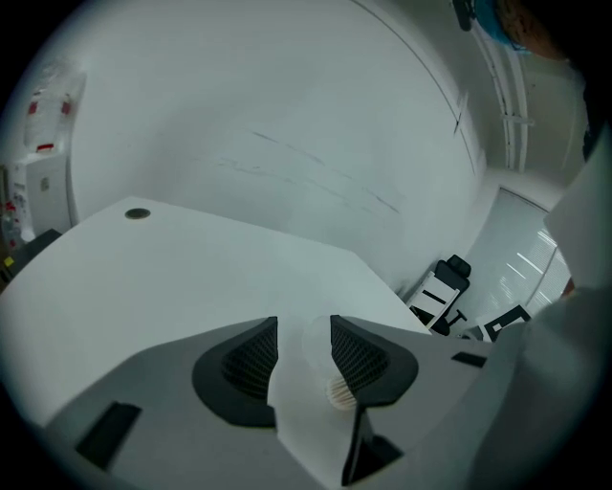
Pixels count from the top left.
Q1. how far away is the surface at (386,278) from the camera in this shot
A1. Somewhere near 51.2in.

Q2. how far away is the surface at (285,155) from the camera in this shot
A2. Somewhere near 22.5in.

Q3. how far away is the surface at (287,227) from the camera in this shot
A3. Somewhere near 29.2in.

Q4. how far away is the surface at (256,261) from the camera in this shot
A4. Somewhere near 12.2in.

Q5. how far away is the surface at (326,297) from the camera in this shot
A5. Somewhere near 12.0in.

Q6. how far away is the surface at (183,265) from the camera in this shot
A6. Somewhere near 8.1in.

